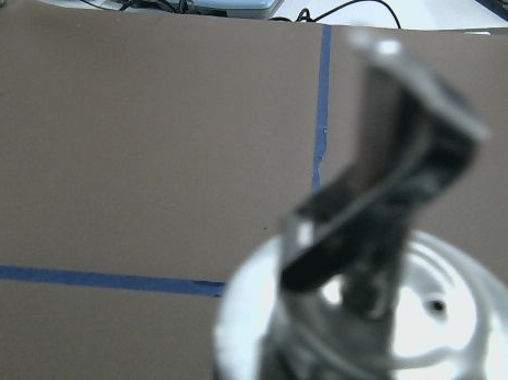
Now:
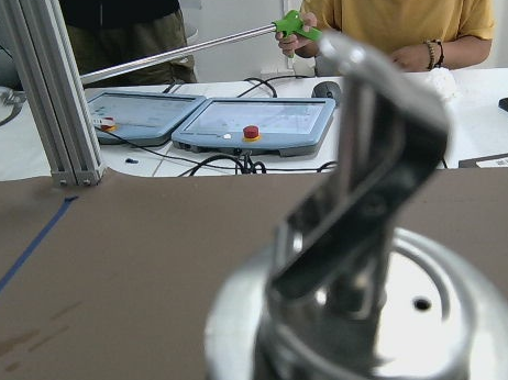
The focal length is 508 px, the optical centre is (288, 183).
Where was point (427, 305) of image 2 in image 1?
moved
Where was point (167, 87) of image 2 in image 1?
out of view
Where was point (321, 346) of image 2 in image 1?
moved
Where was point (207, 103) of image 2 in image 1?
out of view
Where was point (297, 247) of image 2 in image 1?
moved
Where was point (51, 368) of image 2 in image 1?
out of view
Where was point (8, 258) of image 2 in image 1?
out of view
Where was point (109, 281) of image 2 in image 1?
out of view
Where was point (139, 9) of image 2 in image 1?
out of view
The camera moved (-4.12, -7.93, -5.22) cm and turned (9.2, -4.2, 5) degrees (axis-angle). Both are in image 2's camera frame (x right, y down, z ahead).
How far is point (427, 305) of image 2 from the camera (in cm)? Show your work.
In image 1: it moved, so can't triangulate
Estimated depth ~ 16.8 cm
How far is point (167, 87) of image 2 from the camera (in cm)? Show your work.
In image 1: out of view, so can't triangulate
Estimated depth ~ 130.1 cm
